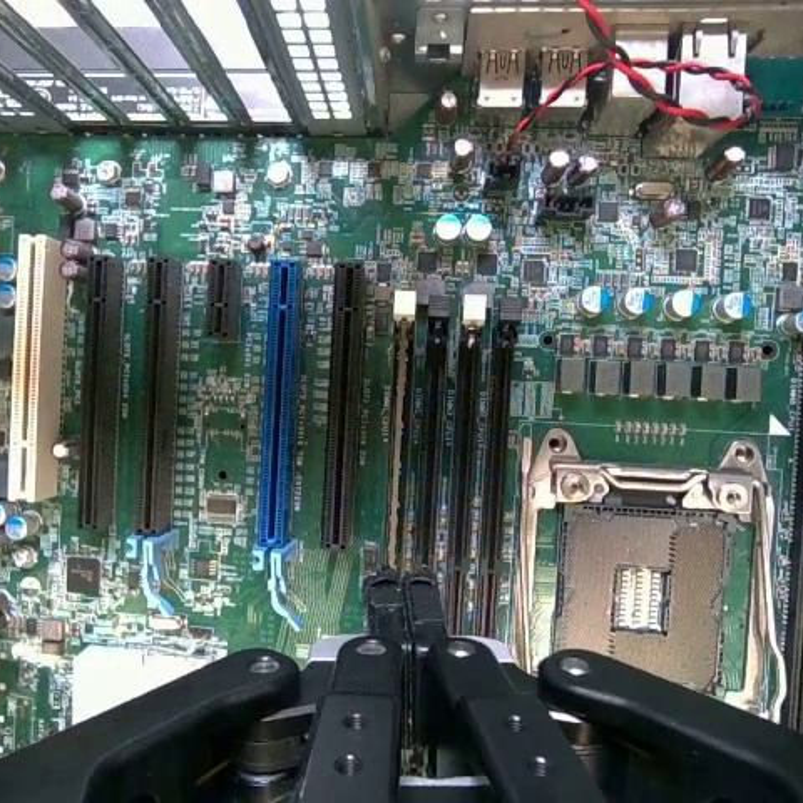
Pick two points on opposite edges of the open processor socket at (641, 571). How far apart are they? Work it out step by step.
True span ≈ 7.7 cm
Edge pixels: (517, 564), (772, 580)
Span in the image = √((772 − 517)² + (580 − 564)²) = 256 px
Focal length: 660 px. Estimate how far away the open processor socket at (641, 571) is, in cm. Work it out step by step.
Distance from the camera = focal length × true span ÷ span in the image = 660 × 7.7 ÷ 256 = 19.9 cm
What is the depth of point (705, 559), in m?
0.201
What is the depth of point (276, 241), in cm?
21.6
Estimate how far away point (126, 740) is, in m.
0.082
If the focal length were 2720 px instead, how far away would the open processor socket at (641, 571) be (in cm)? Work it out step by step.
Distance from the camera = focal length × true span ÷ span in the image = 2720 × 7.7 ÷ 256 = 81.8 cm
